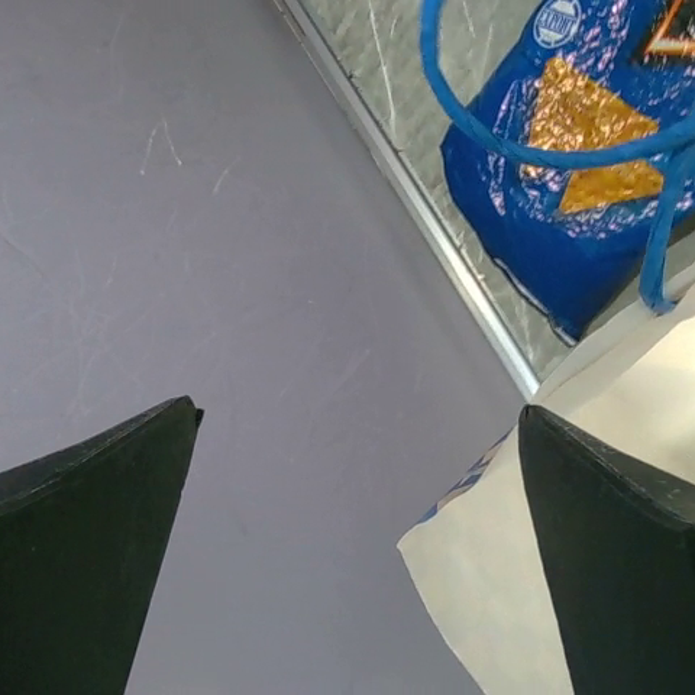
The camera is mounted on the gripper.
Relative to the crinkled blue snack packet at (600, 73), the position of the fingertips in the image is lower.
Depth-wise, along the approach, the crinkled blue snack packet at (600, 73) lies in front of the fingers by 0.25 m.
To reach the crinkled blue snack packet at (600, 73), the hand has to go right.
